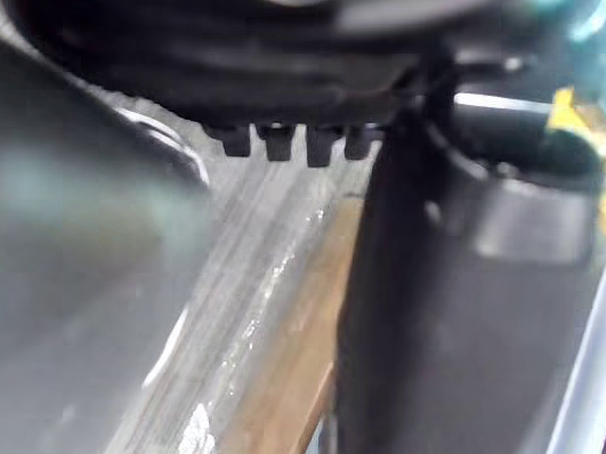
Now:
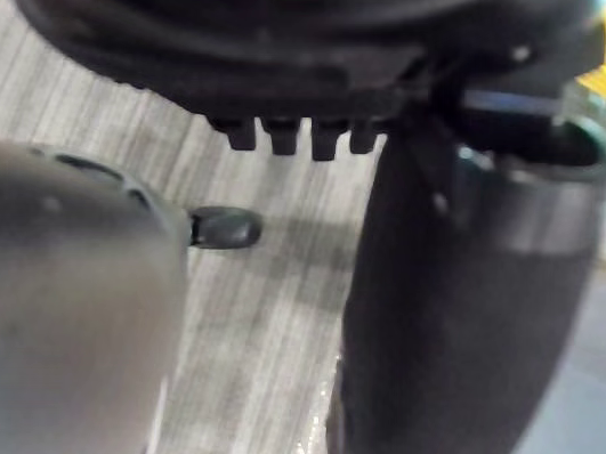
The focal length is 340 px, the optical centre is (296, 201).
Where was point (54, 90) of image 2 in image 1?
out of view
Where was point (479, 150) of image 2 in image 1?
on the gripper
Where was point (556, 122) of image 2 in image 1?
moved
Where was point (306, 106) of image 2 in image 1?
on the gripper
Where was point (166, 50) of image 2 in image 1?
on the gripper
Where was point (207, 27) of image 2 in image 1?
on the gripper
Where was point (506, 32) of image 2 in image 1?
on the gripper
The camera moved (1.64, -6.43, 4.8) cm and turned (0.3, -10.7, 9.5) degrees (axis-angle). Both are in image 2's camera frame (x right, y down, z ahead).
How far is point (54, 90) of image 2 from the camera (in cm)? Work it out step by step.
Same point in image 1: out of view, so can't triangulate
Depth by eye ~ 54.1 cm
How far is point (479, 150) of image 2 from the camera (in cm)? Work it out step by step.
Same point in image 1: it moves with the camera, so can't triangulate
Depth by eye ~ 4.4 cm
